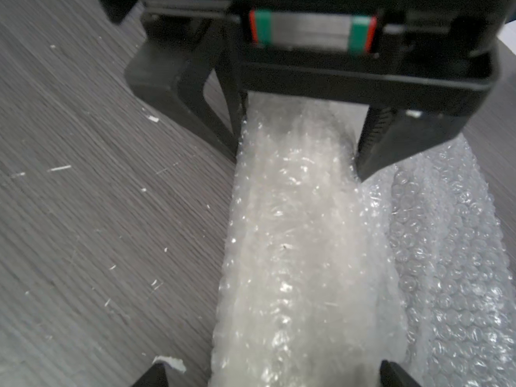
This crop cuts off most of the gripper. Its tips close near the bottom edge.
How far away is the bubble wrap @ (329, 266) from the hand's fingertips? -> about 4.3 centimetres
